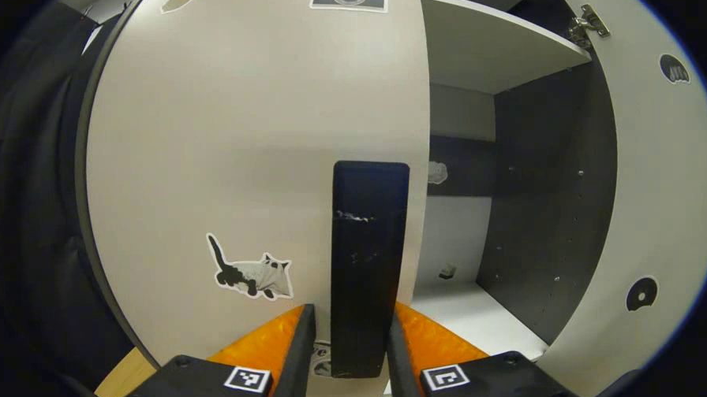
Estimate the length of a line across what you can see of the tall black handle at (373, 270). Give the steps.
Real span ≈ 2.9 cm
Opposite edges: (331, 269), (400, 271)
Span in the image = √((400 - 331)² + (271 - 269)²) = 69 px
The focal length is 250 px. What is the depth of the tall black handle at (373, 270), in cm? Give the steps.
Depth = focal length × real span / span in the image = 250 × 2.9 / 69 = 10.5 cm
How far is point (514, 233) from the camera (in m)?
0.35
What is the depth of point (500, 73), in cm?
28.4
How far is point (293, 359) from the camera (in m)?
0.08
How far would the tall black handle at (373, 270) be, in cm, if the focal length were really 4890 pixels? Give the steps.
Depth = focal length × real span / span in the image = 4890 × 2.9 / 69 = 205.5 cm
